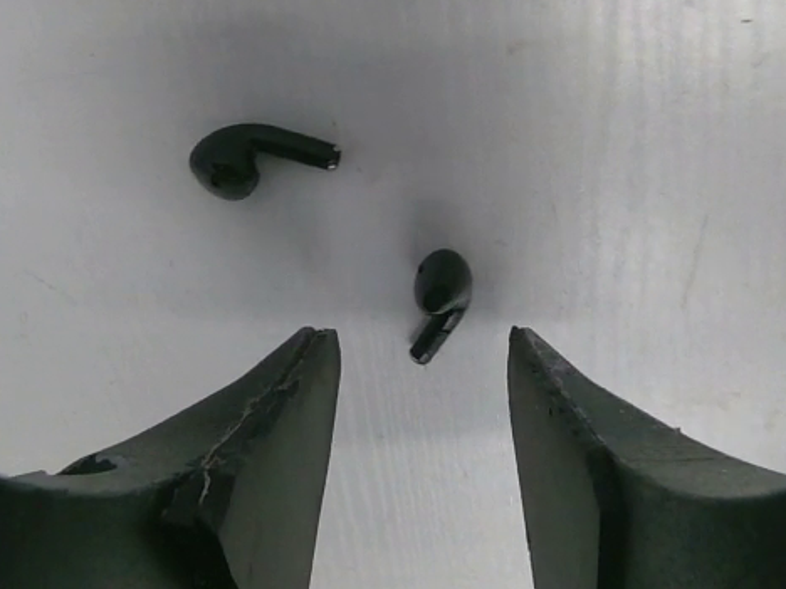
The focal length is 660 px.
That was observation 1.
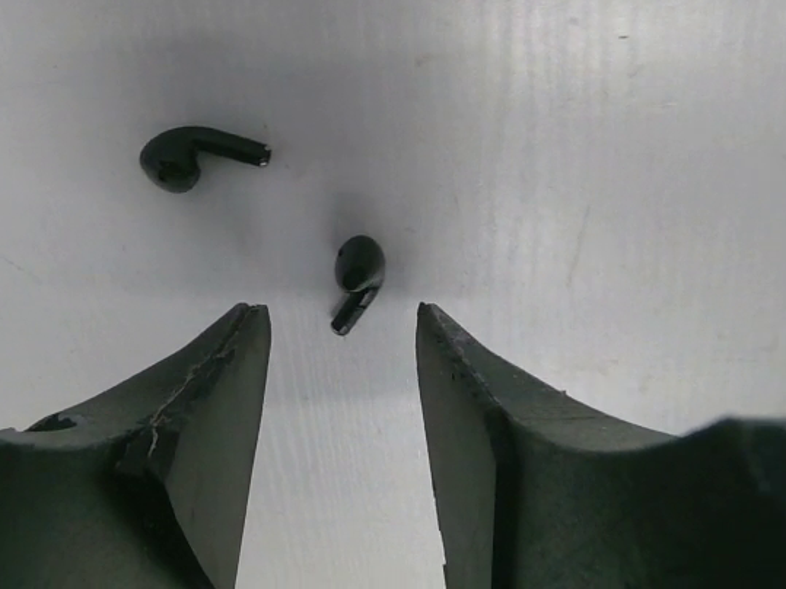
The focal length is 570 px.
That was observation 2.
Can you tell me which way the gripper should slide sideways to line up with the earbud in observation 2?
left
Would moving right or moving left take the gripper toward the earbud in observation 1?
left
